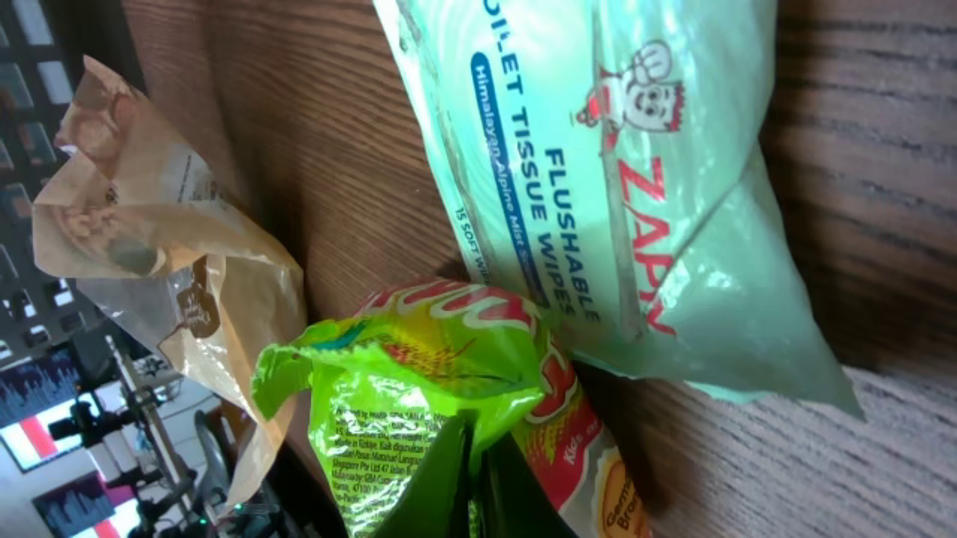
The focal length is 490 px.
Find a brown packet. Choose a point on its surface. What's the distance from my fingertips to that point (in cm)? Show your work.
Where the fingertips would meet: pixel (473, 444), depth ≈ 9.5 cm
Brown packet: pixel (121, 247), depth ≈ 15.5 cm
Ahead = object depth - fingertip depth = 15.5 - 9.5 = 6.0 cm
Right of the fingertips ≈ -11.3 cm
Down from the fingertips ≈ -4.1 cm
Distance = √(ahead² + right² + down²) = √(6.0² + (-11.3)² + (-4.1)²) = 13.4 cm
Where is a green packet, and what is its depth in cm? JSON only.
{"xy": [589, 99], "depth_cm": 6.8}
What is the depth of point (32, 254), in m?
0.340
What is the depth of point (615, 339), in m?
0.091
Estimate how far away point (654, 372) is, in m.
0.089
